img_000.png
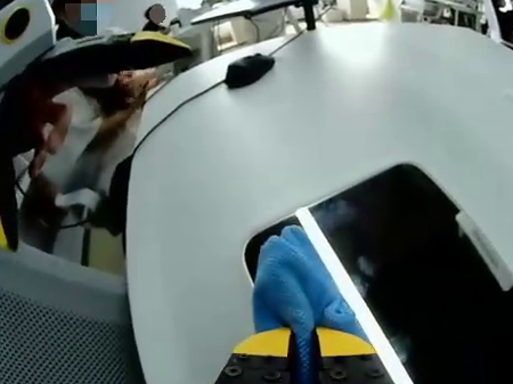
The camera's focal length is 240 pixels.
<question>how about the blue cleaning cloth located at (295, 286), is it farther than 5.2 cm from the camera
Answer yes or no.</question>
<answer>Yes</answer>
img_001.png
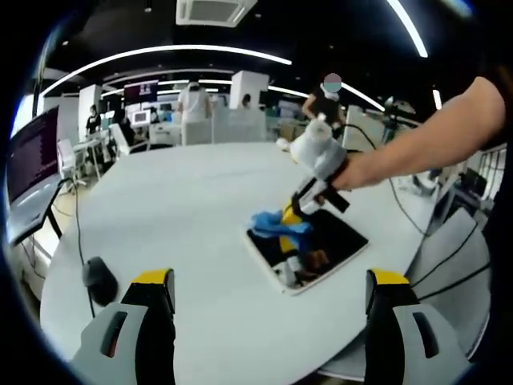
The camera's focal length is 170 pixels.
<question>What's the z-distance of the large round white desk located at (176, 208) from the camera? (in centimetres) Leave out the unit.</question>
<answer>37.6</answer>
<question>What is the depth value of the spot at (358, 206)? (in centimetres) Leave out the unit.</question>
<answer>47.6</answer>
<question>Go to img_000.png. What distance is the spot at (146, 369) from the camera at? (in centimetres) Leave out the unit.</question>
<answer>13.0</answer>
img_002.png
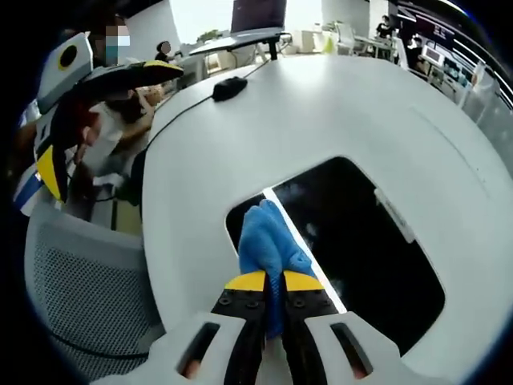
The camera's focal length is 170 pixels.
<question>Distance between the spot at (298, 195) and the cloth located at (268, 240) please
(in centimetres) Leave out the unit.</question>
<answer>6.5</answer>
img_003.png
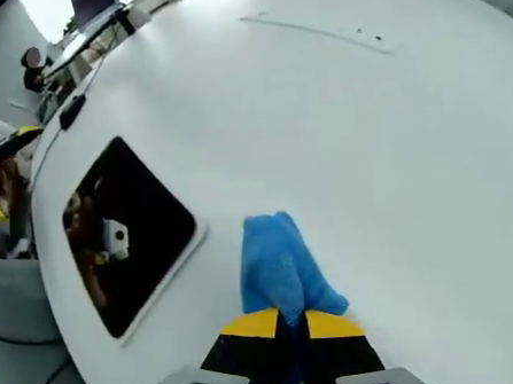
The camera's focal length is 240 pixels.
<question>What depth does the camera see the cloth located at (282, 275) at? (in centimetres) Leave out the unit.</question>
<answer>11.4</answer>
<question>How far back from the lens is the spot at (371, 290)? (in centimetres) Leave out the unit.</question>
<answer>14.8</answer>
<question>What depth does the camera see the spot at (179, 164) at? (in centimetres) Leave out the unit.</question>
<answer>24.8</answer>
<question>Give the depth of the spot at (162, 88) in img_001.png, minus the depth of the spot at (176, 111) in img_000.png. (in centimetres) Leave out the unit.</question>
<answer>363.5</answer>
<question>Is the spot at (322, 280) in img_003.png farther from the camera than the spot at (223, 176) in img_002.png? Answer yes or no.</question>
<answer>No</answer>
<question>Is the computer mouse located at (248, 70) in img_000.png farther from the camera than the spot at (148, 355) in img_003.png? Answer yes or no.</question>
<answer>Yes</answer>
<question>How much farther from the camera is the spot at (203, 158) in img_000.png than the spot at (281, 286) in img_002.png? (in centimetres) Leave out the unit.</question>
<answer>15.7</answer>
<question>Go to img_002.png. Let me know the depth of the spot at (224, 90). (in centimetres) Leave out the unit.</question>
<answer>30.6</answer>
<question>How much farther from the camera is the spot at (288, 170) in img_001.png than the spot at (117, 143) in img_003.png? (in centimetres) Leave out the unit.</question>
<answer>41.0</answer>
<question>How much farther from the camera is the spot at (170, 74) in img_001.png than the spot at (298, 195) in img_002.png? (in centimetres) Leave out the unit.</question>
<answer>364.3</answer>
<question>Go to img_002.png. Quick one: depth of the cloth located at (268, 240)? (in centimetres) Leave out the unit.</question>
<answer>12.1</answer>
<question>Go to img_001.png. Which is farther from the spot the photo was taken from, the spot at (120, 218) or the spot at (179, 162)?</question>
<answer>spot at (179, 162)</answer>
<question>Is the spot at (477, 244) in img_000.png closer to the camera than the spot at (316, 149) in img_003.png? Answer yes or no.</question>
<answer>Yes</answer>
